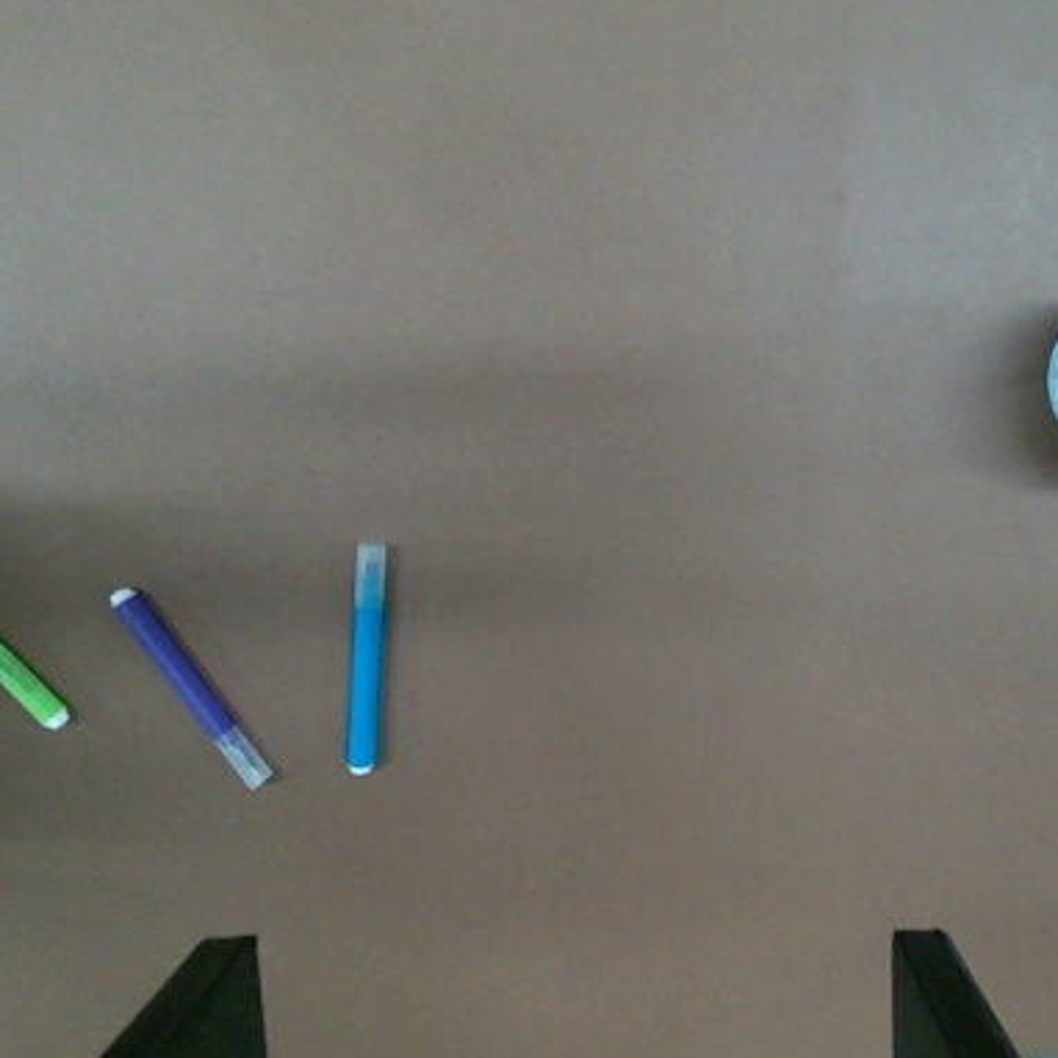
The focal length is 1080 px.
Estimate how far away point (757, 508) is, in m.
0.55
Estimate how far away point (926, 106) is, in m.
0.50
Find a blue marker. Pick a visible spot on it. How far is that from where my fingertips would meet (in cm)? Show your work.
Where the fingertips would meet: pixel (578, 951), depth ≈ 16.4 cm
Blue marker: pixel (369, 571), depth ≈ 57.3 cm
Ahead = object depth - fingertip depth = 57.3 - 16.4 = 40.9 cm
Right of the fingertips ≈ -13.8 cm
Down from the fingertips ≈ -5.4 cm
Straight-line distance = sqrt(ahead^2 + right^2 + down^2) = sqrt(40.9^2 + (-13.8)^2 + (-5.4)^2) = 43.5 cm
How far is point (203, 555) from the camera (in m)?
0.58
